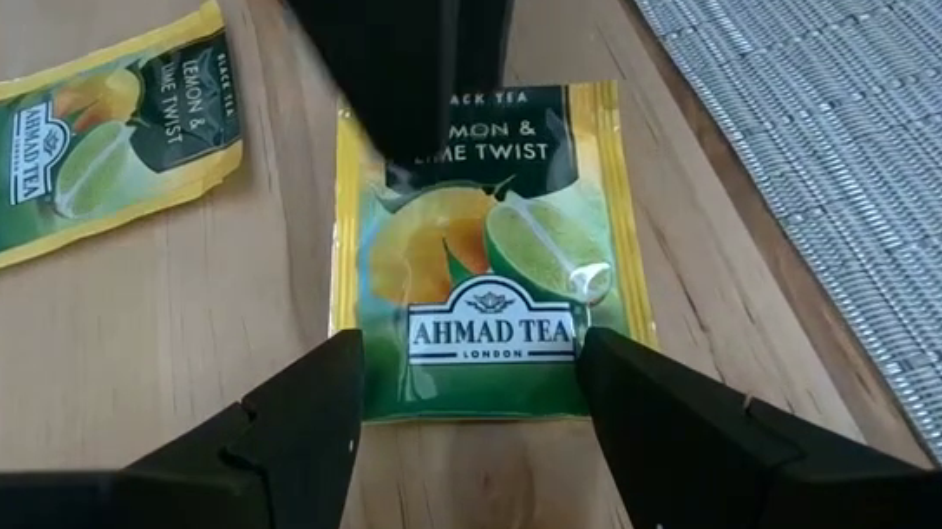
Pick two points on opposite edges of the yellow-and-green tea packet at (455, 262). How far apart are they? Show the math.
Actual span ≈ 6.2 cm
Edges: (333, 277), (636, 241)
Apparent span = √((636 − 333)² + (277 − 241)²) = 305 px
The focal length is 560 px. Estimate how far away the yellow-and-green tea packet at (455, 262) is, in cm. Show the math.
Distance from the camera = focal length × actual span / apparent span = 560 × 6.2 / 305 = 11.4 cm
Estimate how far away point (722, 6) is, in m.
0.150
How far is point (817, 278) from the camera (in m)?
0.120
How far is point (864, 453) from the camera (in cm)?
6.1
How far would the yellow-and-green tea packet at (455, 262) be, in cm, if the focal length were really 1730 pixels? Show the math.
Distance from the camera = focal length × actual span / apparent span = 1730 × 6.2 / 305 = 35.2 cm
